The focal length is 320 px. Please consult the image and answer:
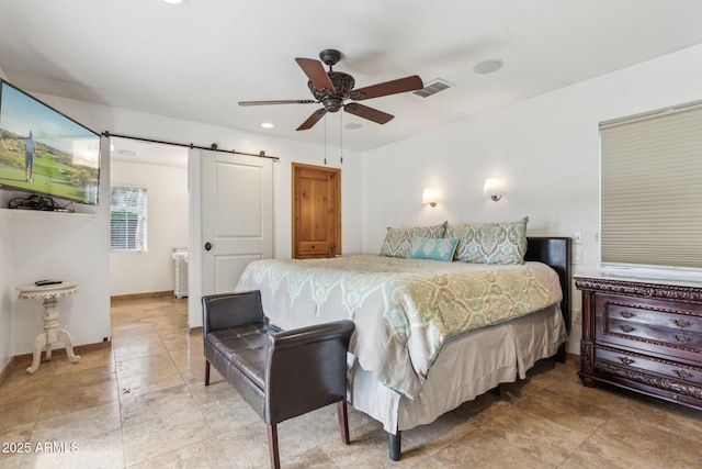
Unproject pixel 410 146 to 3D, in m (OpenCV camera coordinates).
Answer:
(0.85, -1.25, 4.62)

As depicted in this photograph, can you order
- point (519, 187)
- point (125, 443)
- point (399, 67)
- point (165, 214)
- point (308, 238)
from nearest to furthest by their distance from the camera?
point (125, 443)
point (399, 67)
point (519, 187)
point (308, 238)
point (165, 214)

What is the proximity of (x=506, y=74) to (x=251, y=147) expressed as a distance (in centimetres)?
309

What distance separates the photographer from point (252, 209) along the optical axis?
432 centimetres

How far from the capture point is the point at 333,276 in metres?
2.10

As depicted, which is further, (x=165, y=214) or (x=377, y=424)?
(x=165, y=214)

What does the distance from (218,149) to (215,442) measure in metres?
3.29

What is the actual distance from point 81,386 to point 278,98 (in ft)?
9.69

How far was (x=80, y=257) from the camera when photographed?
329 cm

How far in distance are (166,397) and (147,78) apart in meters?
2.61

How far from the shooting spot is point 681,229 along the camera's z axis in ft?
8.03

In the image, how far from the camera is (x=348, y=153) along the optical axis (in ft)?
17.3

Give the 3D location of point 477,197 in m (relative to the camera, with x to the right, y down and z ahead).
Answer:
(1.47, -0.43, 3.77)

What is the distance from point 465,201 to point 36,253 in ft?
14.6

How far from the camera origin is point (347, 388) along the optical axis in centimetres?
182

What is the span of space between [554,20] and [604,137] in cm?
127

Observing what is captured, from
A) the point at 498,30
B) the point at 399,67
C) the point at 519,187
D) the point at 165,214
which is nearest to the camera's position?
the point at 498,30

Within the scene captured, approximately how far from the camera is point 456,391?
1.94 metres

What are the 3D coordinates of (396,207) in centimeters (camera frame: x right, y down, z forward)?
(68, -41, 484)

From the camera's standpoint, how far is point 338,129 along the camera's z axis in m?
4.24

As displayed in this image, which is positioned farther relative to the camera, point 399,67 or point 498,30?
point 399,67

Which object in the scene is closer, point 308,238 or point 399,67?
point 399,67

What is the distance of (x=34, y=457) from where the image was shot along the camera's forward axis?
1688 mm
